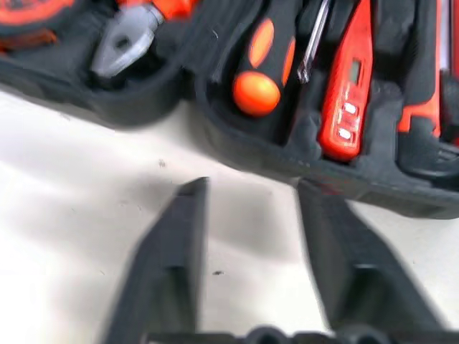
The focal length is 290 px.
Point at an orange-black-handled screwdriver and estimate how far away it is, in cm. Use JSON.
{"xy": [265, 67], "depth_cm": 12.3}
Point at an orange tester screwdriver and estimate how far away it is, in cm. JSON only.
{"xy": [346, 97], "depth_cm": 12.1}
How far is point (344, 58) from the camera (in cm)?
13.0
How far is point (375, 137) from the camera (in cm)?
11.2
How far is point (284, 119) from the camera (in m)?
0.128
